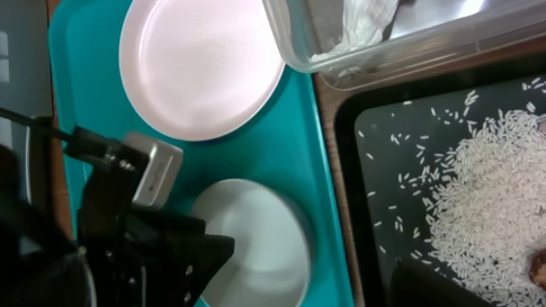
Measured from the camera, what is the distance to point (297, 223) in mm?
317

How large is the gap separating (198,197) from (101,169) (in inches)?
5.05

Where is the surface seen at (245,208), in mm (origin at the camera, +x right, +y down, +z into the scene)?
(-26, 51, 340)

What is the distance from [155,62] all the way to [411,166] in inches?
10.47

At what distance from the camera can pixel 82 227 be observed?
241mm

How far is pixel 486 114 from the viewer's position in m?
0.28

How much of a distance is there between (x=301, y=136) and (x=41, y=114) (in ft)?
1.07

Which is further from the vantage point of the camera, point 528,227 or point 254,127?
point 254,127

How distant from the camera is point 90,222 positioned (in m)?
0.24

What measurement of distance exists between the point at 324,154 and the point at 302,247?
0.08 meters

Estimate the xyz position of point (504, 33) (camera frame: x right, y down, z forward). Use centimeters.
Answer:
(16.4, -8.6, 27.3)

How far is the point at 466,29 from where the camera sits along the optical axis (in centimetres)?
20.8

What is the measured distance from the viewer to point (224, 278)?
0.34 m

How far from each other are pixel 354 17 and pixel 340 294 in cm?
22.5

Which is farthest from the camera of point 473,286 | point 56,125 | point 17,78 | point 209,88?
point 56,125

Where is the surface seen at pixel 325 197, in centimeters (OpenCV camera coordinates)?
(4.5, 3.8, 32.3)

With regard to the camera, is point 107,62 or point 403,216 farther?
point 107,62

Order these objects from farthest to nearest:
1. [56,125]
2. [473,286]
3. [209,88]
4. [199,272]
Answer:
1. [56,125]
2. [209,88]
3. [473,286]
4. [199,272]

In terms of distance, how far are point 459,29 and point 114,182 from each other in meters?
0.22

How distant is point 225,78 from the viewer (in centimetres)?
35.0

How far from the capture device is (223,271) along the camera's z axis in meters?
0.34

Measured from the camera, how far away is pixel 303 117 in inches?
12.98

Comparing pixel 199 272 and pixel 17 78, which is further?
pixel 17 78
